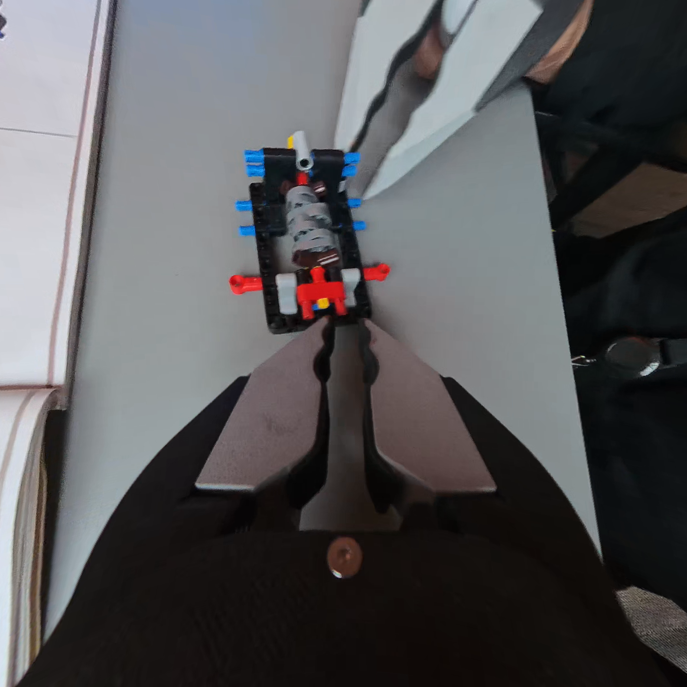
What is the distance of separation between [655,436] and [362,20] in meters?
0.294

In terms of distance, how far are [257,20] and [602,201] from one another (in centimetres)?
160.2

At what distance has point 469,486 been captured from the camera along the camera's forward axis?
0.209ft

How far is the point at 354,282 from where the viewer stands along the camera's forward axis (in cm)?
15.8

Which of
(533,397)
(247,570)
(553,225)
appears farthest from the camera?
(553,225)

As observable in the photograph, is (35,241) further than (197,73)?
No

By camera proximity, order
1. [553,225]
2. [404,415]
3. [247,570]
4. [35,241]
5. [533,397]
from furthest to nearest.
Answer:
[553,225], [533,397], [35,241], [404,415], [247,570]

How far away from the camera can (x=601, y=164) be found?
35.7 centimetres

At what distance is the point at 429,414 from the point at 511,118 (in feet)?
0.904

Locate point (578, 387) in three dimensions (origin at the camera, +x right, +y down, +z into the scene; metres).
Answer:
(0.184, 0.035, 0.230)

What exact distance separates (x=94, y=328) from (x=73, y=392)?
0.031 meters

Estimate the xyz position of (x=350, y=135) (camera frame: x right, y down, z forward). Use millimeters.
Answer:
(4, -106, 154)

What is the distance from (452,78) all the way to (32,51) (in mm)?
223

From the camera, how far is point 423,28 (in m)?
0.137

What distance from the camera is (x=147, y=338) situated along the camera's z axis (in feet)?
0.488

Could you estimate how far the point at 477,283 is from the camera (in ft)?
0.640

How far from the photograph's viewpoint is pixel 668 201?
4.378 ft

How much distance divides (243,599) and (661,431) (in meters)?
0.270

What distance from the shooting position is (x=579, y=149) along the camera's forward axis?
520 millimetres

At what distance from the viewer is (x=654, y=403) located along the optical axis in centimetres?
19.8

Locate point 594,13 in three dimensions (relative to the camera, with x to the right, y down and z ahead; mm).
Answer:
(175, -229, 209)

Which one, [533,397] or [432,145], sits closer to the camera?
[432,145]

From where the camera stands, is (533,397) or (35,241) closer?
(35,241)
